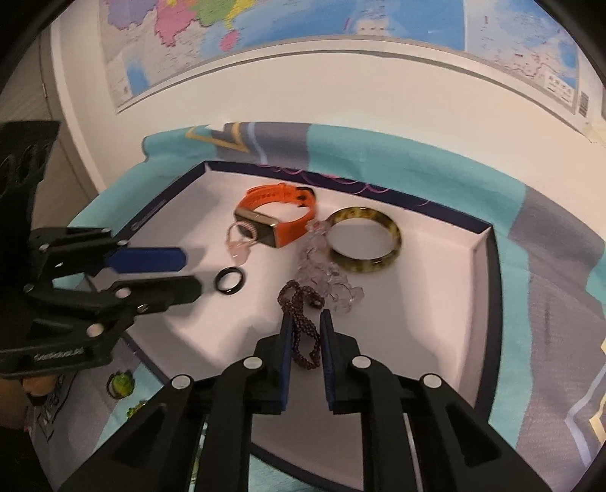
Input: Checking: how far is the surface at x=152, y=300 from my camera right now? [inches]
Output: 3.9 in
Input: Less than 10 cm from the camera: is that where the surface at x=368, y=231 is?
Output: no
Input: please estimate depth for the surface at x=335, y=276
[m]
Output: 0.140 m
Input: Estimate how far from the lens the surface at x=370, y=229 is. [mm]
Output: 179 mm
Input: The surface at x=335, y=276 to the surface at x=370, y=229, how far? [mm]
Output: 62 mm
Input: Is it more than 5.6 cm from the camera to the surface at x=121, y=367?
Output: yes
